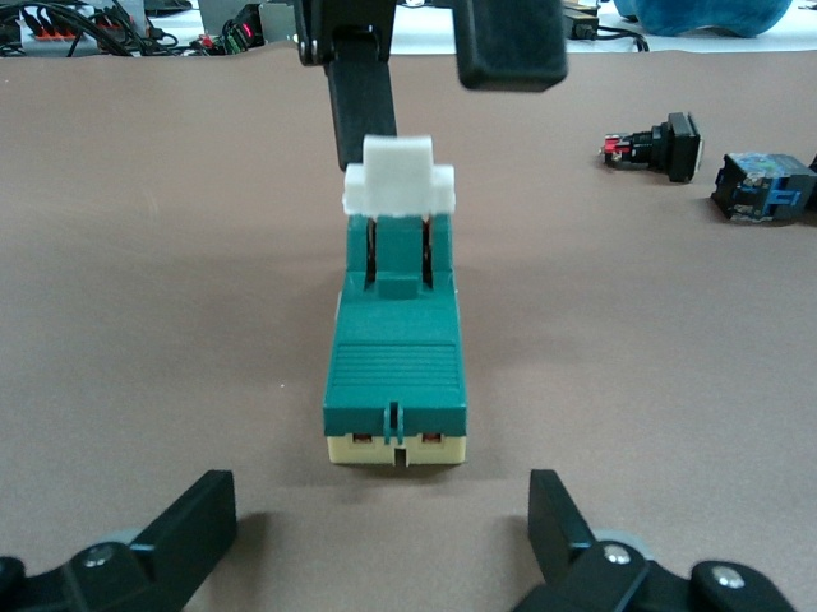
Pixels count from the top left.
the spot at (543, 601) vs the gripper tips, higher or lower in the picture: lower
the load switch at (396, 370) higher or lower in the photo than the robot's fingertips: higher
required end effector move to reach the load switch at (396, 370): 1 cm right, 4 cm up and 0 cm back
